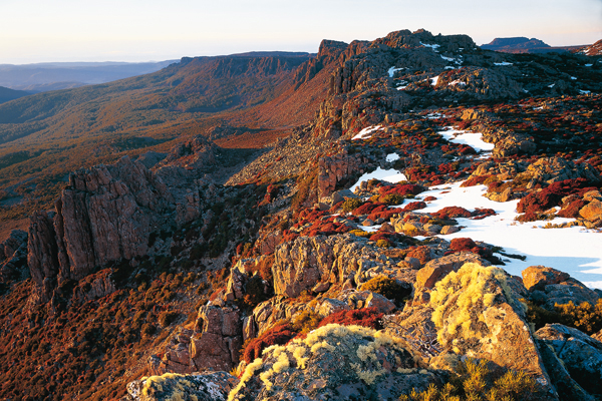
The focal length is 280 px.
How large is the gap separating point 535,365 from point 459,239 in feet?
43.9

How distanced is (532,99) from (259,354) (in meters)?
88.0

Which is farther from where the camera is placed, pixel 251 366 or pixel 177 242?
pixel 177 242

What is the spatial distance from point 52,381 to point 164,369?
23.3 m

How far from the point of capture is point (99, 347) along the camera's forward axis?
33938 millimetres

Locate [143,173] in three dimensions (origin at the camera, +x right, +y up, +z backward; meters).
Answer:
(-29.61, 5.01, -53.66)

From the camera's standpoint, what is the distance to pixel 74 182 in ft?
154

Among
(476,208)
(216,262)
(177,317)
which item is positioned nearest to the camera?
(476,208)

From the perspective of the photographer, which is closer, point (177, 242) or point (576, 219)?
point (576, 219)

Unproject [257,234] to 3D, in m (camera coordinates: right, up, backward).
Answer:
(-6.76, -5.20, -44.06)

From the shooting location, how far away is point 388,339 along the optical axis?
7375mm

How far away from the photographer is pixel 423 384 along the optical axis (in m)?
6.16

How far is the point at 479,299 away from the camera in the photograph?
7.27m

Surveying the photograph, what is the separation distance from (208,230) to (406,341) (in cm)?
4454

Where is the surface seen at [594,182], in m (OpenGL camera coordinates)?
(23.54, 1.41, -22.83)

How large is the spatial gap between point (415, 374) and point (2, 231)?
359 ft

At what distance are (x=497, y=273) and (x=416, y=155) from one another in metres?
38.0

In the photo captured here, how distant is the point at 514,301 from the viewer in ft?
24.0

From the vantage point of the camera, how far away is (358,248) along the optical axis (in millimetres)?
18422

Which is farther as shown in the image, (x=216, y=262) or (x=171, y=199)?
(x=171, y=199)

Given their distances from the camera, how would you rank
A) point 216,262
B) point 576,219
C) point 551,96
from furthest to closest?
1. point 551,96
2. point 216,262
3. point 576,219

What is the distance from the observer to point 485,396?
5617mm

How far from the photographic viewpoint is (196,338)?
19906mm
